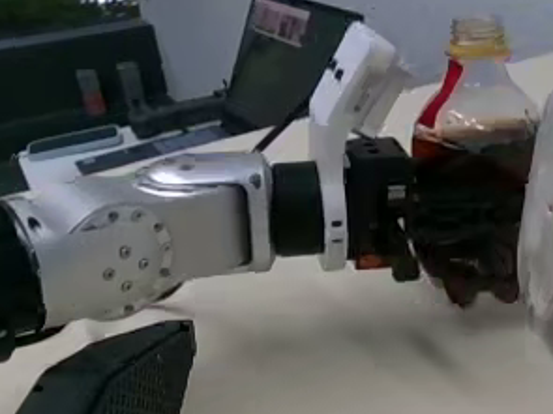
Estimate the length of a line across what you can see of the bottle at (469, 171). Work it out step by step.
True size ≈ 14.9 cm
Opposite edges: (455, 302), (487, 19)
Size in the image = √((487 − 455)² + (302 − 19)²) = 285 px
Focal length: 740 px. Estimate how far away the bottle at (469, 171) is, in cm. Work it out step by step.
Distance = focal length × true size ÷ size in the image = 740 × 14.9 ÷ 285 = 38.7 cm
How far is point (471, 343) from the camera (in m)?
0.396
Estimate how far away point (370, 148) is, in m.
0.360
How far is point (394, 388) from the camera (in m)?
0.370
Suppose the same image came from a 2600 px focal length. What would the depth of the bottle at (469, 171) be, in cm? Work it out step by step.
Distance = focal length × true size ÷ size in the image = 2600 × 14.9 ÷ 285 = 135.9 cm
